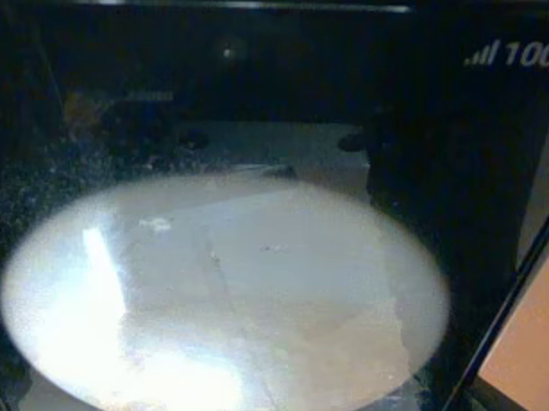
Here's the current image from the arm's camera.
the spot at (285, 340) further than 0.2 m from cam
A. No
B. Yes
Answer:
A.
Could you estimate how far the spot at (346, 97) is from the camera?
A. 0.037 m
B. 0.017 m
C. 0.053 m
D. 0.025 m
Answer:
C.
Depth estimate for the spot at (499, 242), please.
A. 0.146 m
B. 0.066 m
Answer:
B.
